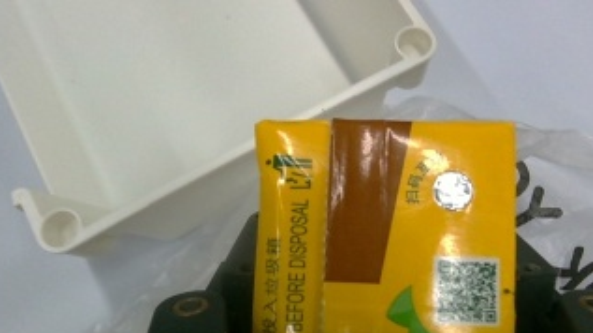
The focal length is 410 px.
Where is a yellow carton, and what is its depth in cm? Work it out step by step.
Location: (384, 304)
Opposite edges: (256, 282), (512, 285)
Size in the image = sqrt((512 - 256)^2 + (285 - 282)^2) = 256 px
Actual size: about 4.6 cm
Depth = focal length * actual size / size in the image = 410 * 4.6 / 256 = 7.4 cm
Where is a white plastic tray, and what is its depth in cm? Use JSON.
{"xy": [143, 79], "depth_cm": 26.7}
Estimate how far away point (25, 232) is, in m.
0.249
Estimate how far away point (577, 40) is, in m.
0.271
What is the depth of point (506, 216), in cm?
7.3
